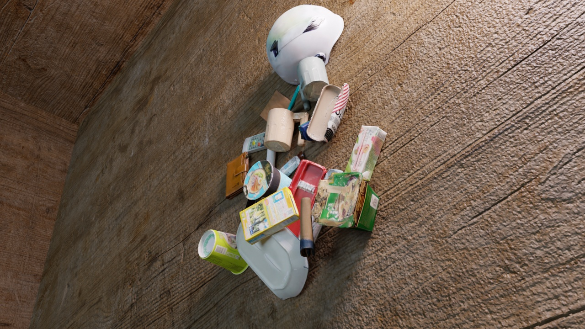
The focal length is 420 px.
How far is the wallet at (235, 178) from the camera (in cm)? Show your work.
Edge pixels: (246, 152), (226, 198)
Actual size across the view ≈ 16.0 cm
Apparent size = √((246 - 226)² + (198 - 152)²) = 50 px
Distance from the camera = focal length · actual size / apparent size = 420 · 16.0 / 50 = 134.4 cm
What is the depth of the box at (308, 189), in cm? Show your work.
Edge pixels: (321, 165), (295, 235)
Actual size across the view ≈ 18.1 cm
Apparent size = √((321 - 295)² + (235 - 165)²) = 75 px
Distance from the camera = focal length · actual size / apparent size = 420 · 18.1 / 75 = 101.4 cm
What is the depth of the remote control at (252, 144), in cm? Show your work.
Edge pixels: (242, 152), (264, 132)
Actual size across the view ≈ 9.4 cm
Apparent size = √((264 - 242)² + (152 - 132)²) = 30 px
Distance from the camera = focal length · actual size / apparent size = 420 · 9.4 / 30 = 131.6 cm
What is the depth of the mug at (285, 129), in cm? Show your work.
Edge pixels: (286, 108), (279, 152)
Actual size across the view ≈ 12.7 cm
Apparent size = √((286 - 279)² + (152 - 108)²) = 45 px
Distance from the camera = focal length · actual size / apparent size = 420 · 12.7 / 45 = 118.5 cm
